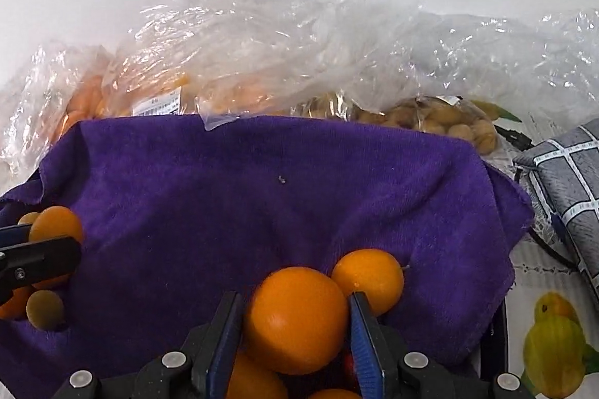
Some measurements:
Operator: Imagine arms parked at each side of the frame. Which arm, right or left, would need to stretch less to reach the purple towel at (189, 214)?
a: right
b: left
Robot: b: left
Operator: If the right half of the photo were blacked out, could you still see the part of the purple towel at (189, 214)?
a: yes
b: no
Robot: a: yes
